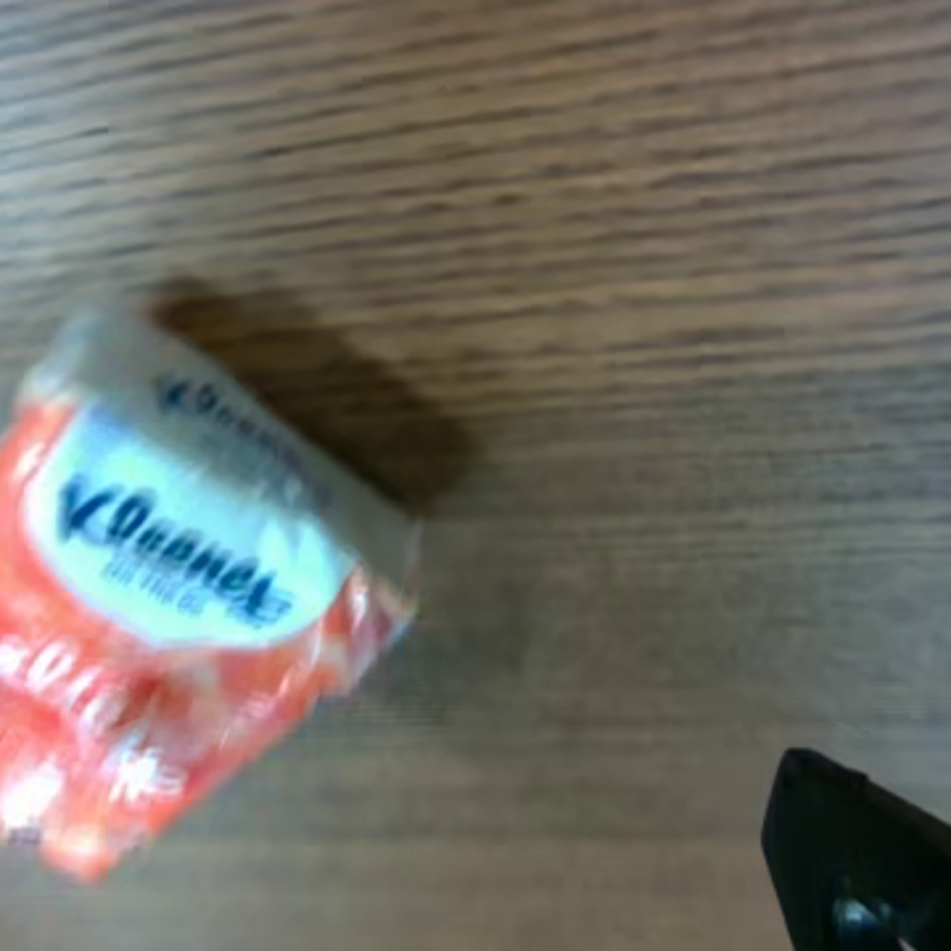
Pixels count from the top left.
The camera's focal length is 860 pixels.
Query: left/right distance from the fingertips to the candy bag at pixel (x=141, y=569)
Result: 1.0 inches left
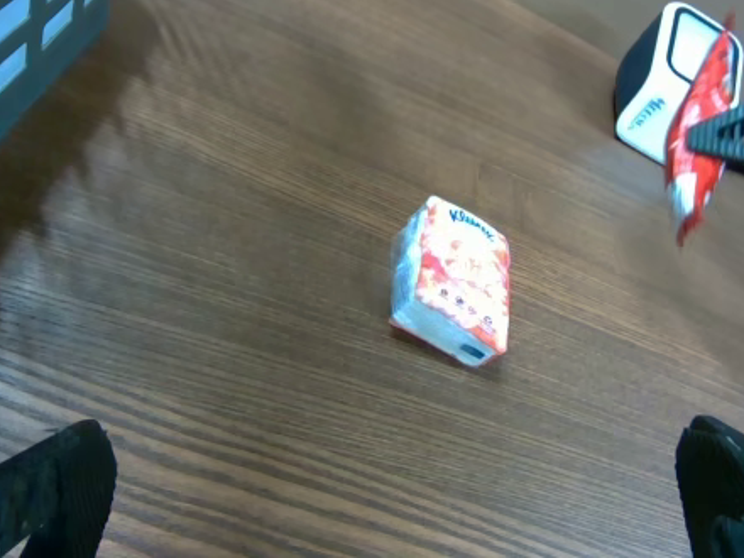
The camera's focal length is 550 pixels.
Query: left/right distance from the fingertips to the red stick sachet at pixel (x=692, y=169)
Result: 6.2 inches right
